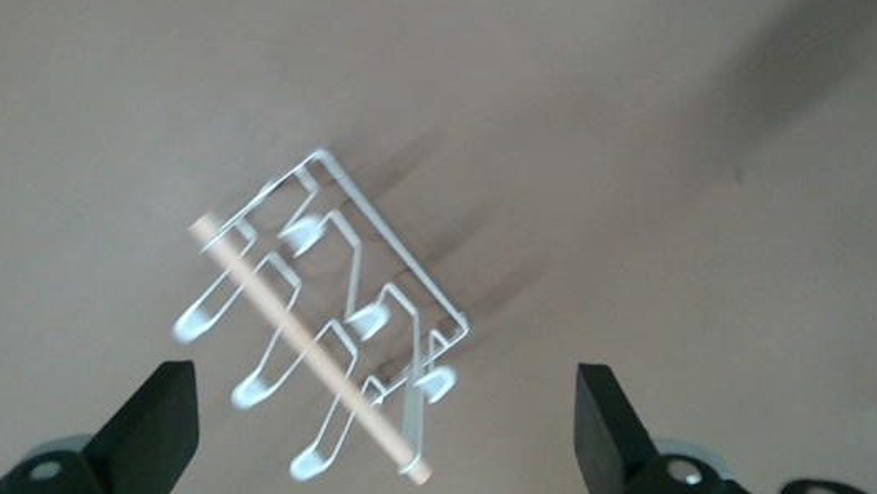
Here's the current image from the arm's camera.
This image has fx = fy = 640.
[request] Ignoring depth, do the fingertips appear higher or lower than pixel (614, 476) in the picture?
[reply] Higher.
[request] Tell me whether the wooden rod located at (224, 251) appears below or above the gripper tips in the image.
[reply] Above.
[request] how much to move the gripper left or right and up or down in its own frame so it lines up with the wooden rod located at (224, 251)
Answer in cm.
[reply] Left by 12.9 cm, down by 2.5 cm.
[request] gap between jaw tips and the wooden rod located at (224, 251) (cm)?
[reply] About 30.5 cm.
